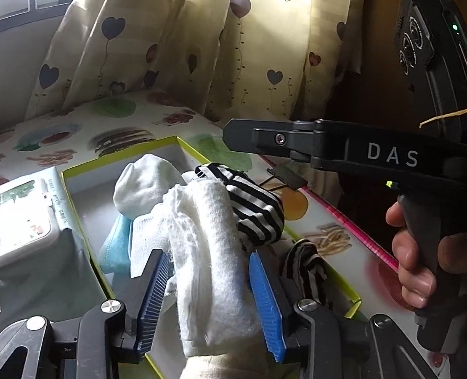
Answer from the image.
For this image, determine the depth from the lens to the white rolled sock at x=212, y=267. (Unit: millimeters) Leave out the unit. 129
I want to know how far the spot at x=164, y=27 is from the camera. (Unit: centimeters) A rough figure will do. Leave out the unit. 44
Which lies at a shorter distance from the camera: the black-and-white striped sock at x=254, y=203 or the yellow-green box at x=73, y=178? black-and-white striped sock
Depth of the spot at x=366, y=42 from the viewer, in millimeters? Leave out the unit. 722
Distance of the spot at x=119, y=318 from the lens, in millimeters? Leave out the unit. 71
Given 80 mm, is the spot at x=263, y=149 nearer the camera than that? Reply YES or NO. NO
